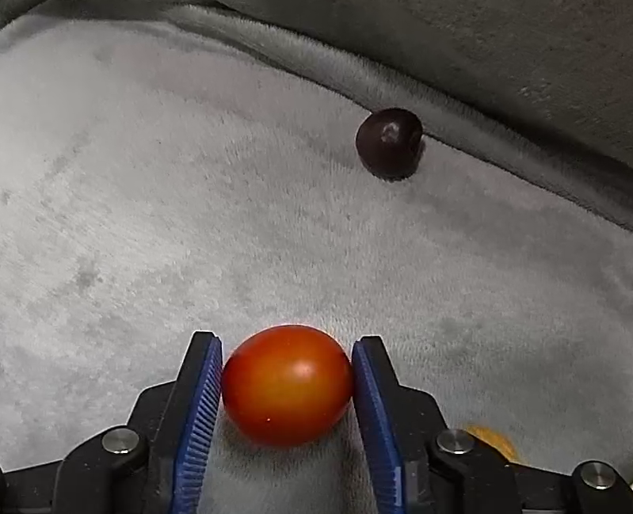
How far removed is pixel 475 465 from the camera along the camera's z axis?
0.247 ft

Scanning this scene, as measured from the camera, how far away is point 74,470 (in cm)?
6.9

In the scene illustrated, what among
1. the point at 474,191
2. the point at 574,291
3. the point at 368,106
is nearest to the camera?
the point at 574,291

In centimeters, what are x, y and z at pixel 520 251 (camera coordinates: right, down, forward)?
(6.8, -0.1, 15.2)

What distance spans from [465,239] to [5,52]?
28.7 centimetres

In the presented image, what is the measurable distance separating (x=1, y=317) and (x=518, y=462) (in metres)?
0.197

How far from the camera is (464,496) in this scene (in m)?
0.068

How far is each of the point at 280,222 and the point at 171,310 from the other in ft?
0.160

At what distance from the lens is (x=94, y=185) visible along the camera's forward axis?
0.188 m

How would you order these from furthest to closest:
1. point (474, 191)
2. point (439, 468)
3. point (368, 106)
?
point (368, 106) → point (474, 191) → point (439, 468)

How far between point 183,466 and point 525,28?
0.421 feet

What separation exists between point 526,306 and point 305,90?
0.119m

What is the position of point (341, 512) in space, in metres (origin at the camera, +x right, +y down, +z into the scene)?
(0.008, 0.075, 0.129)

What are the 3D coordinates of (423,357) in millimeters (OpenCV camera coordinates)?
(33, 31, 144)

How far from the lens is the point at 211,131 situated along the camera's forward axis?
0.190 meters

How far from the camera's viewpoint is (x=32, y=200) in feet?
0.626

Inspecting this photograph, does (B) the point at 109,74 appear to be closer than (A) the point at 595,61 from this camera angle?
No

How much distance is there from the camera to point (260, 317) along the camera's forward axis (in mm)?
156

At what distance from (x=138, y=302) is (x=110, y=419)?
43 millimetres

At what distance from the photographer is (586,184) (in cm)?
15.5

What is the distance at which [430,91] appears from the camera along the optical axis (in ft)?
0.573

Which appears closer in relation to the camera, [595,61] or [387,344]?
[595,61]
